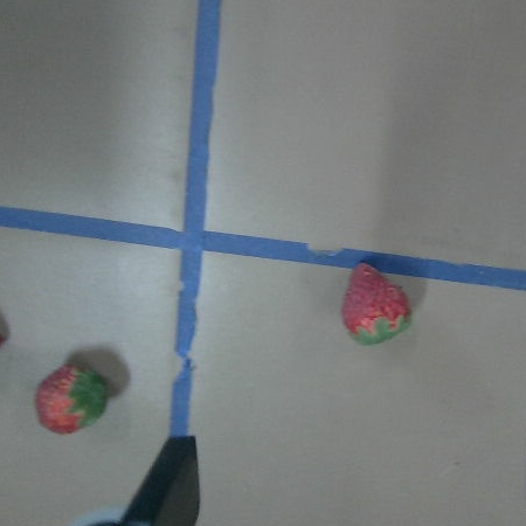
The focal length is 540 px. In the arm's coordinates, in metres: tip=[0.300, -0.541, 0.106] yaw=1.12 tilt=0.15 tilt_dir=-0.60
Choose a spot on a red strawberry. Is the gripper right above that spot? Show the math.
Red strawberry: pixel (375, 304)
Where the gripper would land: (351, 336)
Error right in the picture: about 0.011 m
Error up in the picture: about 0.014 m
Picture right, in the arm's axes = (cos(yaw), sin(yaw)) = (cos(1.12), sin(1.12)) = (0.436, 0.900)
Picture up, in the arm's axes = (-sin(yaw), cos(yaw)) = (-0.900, 0.436)
Move = error right * picture right + error up * picture up = 0.011 * (0.436, 0.900) + 0.014 * (-0.900, 0.436) = (-0.008, 0.016) m
Goal = tip + move = (0.300, -0.541) + (-0.008, 0.016) = (0.292, -0.525) m
Length of the move = sqrt((-0.008)^2 + 0.016^2) = 0.018 m
Lined up (within 0.02 m)? 0.018 < 0.02, so yes
